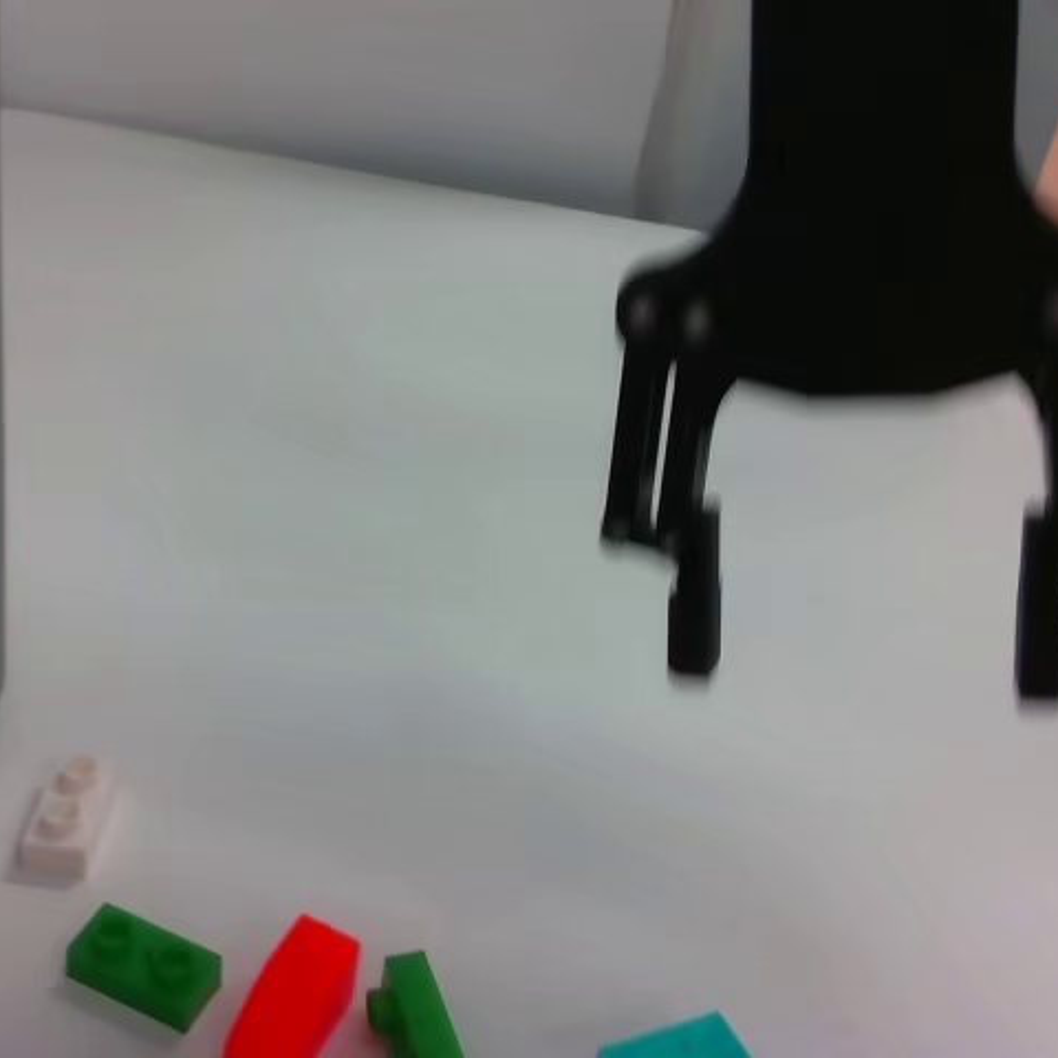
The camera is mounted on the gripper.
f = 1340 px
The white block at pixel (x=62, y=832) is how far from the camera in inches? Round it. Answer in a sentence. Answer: Seen from the camera, the white block at pixel (x=62, y=832) lies at a depth of 13in.
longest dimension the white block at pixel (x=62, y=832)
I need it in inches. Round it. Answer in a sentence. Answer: Measured end to end, the white block at pixel (x=62, y=832) is approximately 1in.
